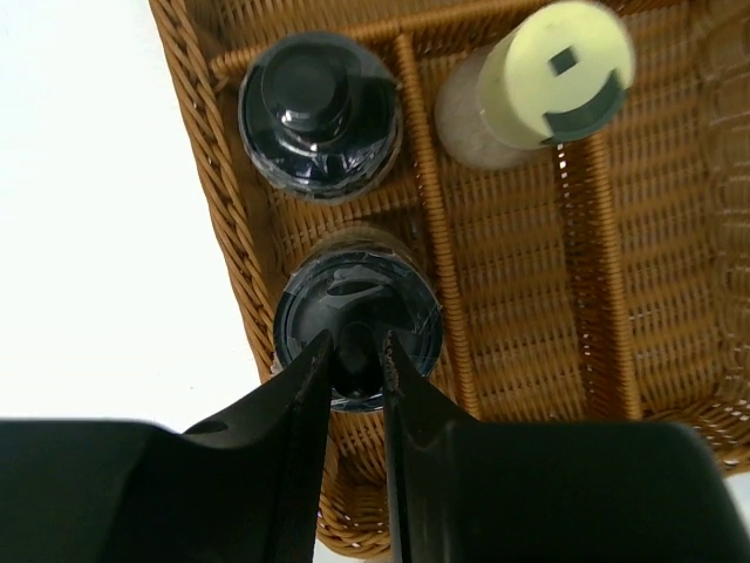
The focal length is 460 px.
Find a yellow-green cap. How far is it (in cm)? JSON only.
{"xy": [556, 79], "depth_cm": 16.2}
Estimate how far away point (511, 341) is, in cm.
29.4
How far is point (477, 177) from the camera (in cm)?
27.4
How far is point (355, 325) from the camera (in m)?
0.16
